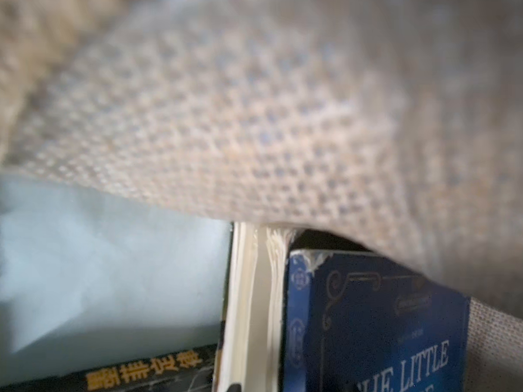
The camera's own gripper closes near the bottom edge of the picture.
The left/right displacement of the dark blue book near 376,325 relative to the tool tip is 1.3 inches right.
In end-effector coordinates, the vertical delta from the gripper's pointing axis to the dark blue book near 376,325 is 0.5 inches up.
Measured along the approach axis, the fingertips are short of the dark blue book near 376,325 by 0.6 inches.
